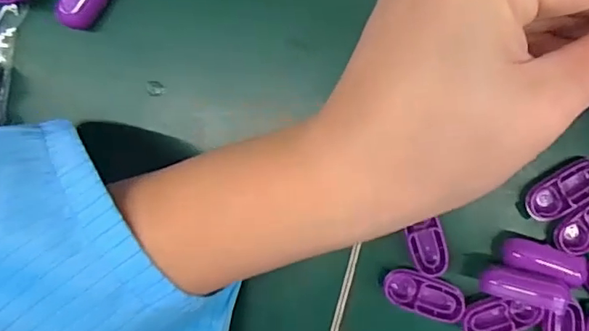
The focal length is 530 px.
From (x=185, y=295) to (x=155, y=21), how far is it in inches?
5.15

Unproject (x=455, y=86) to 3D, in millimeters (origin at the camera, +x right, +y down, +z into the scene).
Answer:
(42, -21, 134)

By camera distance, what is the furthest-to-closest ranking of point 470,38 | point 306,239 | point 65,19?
point 65,19, point 306,239, point 470,38

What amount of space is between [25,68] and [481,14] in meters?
0.210

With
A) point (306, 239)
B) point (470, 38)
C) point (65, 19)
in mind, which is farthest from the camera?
point (65, 19)

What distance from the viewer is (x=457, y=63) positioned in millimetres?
133

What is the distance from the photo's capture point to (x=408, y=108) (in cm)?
13.9

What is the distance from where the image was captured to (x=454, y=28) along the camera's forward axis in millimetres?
130

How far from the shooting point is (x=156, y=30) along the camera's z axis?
0.800 ft

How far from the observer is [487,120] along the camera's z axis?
136mm

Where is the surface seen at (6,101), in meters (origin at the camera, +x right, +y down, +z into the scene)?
(-0.129, -0.029, 0.253)

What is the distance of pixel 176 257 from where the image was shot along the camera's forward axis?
16.6 cm

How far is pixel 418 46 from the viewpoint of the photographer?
0.443 feet

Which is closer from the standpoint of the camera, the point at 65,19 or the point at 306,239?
the point at 306,239

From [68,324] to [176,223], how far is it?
4.7 centimetres

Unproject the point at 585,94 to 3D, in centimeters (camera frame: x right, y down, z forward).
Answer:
(8.1, -2.0, 14.0)

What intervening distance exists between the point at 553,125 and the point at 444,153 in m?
0.031

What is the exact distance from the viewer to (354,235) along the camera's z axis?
15.5 cm

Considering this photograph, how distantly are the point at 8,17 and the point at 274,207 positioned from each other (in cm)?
17.0

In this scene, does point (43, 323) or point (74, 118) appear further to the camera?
point (74, 118)

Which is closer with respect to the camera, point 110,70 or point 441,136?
point 441,136

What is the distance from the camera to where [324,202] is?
15.4 cm

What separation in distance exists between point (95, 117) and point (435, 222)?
15.5 centimetres
